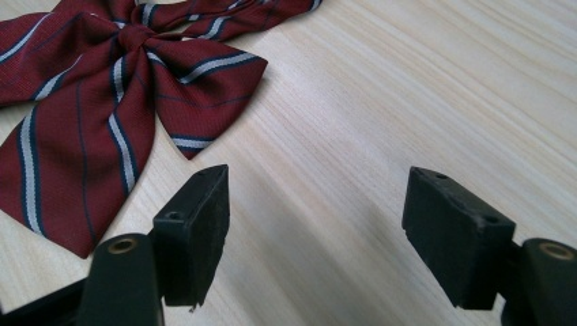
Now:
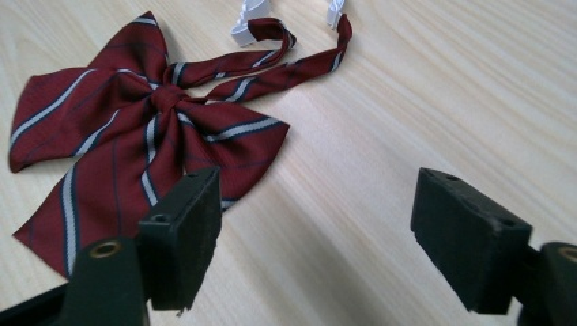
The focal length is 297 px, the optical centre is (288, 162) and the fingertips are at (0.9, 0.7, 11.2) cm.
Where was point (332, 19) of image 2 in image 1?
out of view
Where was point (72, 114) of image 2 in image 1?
[32, 57]
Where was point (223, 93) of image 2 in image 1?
[197, 30]
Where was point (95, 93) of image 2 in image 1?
[57, 34]
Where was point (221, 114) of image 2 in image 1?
[193, 50]
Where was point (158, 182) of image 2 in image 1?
[127, 124]
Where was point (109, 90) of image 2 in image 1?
[73, 32]
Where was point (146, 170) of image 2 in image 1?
[113, 112]
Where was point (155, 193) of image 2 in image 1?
[124, 136]
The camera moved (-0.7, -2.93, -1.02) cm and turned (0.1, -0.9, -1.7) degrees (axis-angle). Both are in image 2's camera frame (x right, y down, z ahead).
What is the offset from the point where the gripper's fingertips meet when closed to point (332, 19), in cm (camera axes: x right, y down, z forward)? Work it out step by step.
In image 1: out of view, so can't triangulate
Depth ~ 18.0 cm
Right of the camera = (x - centre x) * depth / focal length = (332 - 288) * 18.0 / 297 = 2.7 cm
Down from the camera = (y - centre y) * depth / focal length = (19 - 162) * 18.0 / 297 = -8.7 cm
Offset = (right, down, depth) - fingertips = (2.7, -8.7, 18.0) - (0.9, 0.7, 11.2) = (1.8, -9.4, 6.8) cm
If I closed now, would that point be between the fingertips? no
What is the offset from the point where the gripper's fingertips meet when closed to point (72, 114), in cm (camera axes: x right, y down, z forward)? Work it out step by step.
In image 1: (32, 57)
Lens distortion: small
Corrected for the turn = (32, 57) rotated by (-0.1, 0.9, 1.7) degrees = (43, 52)
Parallax in y = 52 - 114 = -62 px
Pixels from centre = 52 - 162 = -110 px
Depth = (focal length * move down - pixels from centre * move ahead) / parallax = (297 * (-2.93) - (-110) * (-1.02)) / (-62) = (-870.21 - 112.2) / (-62) = -982.41 / (-62) = 15.8 cm
Right of the camera = (x - centre x) * depth / focal length = (72 - 288) * 15.8 / 297 = -11.5 cm
Down from the camera = (y - centre y) * depth / focal length = (114 - 162) * 15.8 / 297 = -2.6 cm
Offset = (right, down, depth) - fingertips = (-11.5, -2.6, 15.8) - (0.9, 0.7, 11.2) = (-12.4, -3.3, 4.6) cm
If I closed now, would that point be between the fingertips? no
